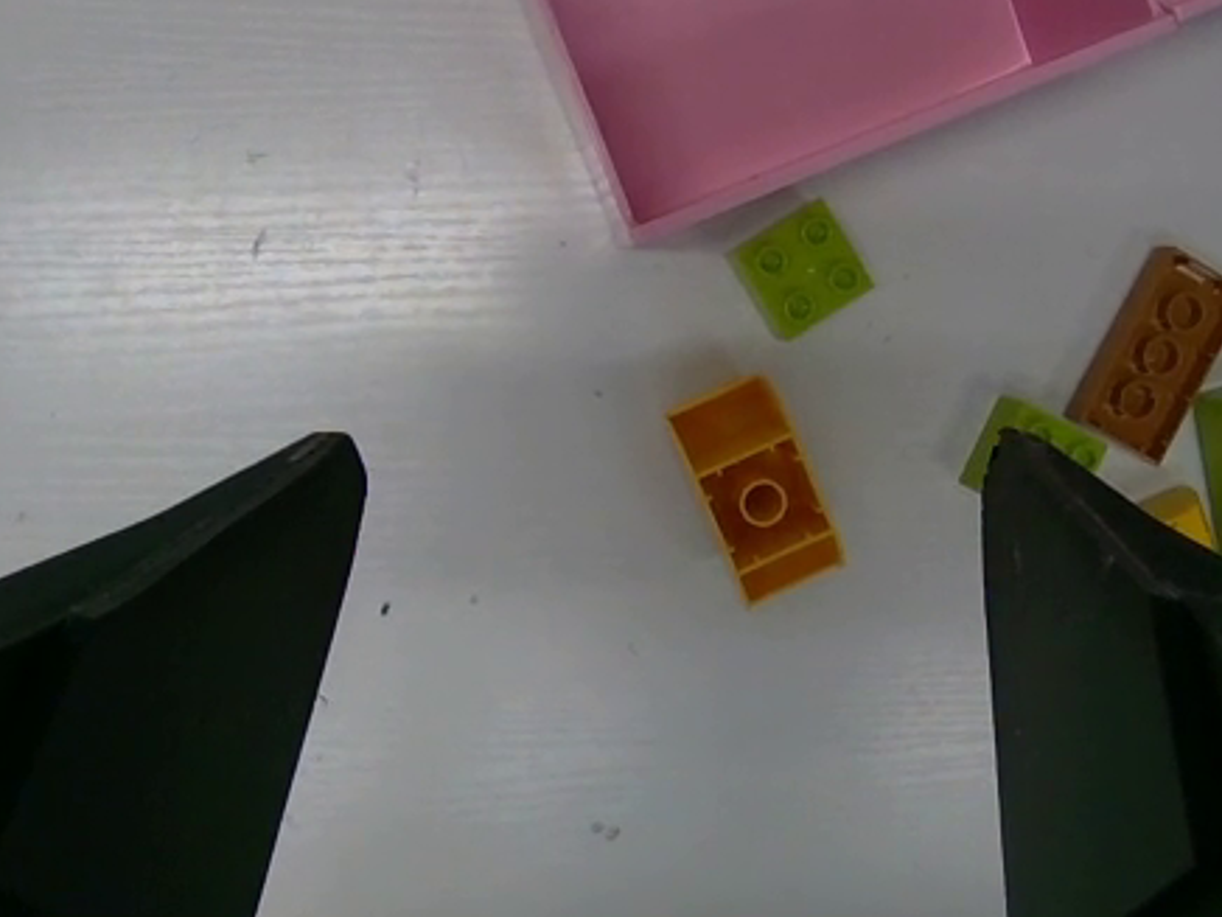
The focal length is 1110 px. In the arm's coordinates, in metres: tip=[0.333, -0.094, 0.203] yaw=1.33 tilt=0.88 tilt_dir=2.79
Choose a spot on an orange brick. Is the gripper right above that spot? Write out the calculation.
Orange brick: pixel (1172, 323)
Going straight down, the gripper lands at: (572, 386)
Error right in the picture ~ 0.189 m
Error up in the picture ~ 0.021 m
Picture right, in the arm's axes = (cos(yaw), sin(yaw)) = (cos(1.33), sin(1.33)) = (0.238, 0.971)
Picture up, in the arm's axes = (-sin(yaw), cos(yaw)) = (-0.971, 0.238)
Move = error right * picture right + error up * picture up = 0.189 * (0.238, 0.971) + 0.021 * (-0.971, 0.238) = (0.025, 0.189) m
Target = tip + move = (0.333, -0.094) + (0.025, 0.189) = (0.358, 0.095) m
Length of the move = sqrt(0.025**2 + 0.189**2) = 0.191 m
Lined up (within 0.02 m)? 0.191 >= 0.02, so no
